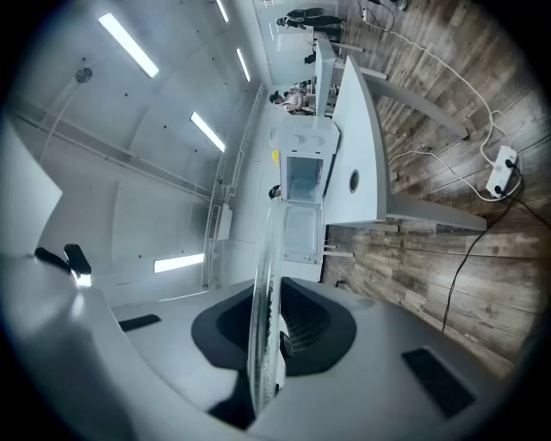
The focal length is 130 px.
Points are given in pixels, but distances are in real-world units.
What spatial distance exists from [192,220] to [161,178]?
1.221 meters

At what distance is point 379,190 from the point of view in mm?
214

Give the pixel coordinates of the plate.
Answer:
[262, 319]

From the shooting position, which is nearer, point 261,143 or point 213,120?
point 213,120

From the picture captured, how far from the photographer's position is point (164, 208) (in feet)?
6.846

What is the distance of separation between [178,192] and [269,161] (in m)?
2.517

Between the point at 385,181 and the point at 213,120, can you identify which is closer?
the point at 385,181

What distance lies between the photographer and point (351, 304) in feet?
0.199

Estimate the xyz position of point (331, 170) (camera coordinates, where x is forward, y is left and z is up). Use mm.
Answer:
(597, -265, 236)

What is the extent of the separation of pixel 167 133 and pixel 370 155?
3380 millimetres

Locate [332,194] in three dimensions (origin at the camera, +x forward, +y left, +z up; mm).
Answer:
(541, -242, 103)

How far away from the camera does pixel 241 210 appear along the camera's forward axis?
3.743 metres

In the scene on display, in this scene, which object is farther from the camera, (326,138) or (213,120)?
(213,120)

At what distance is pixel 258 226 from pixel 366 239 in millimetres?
2799

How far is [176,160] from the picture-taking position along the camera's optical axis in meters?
2.297

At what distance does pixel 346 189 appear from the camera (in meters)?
0.378

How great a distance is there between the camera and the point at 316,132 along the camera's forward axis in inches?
16.56

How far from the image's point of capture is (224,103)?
3025mm
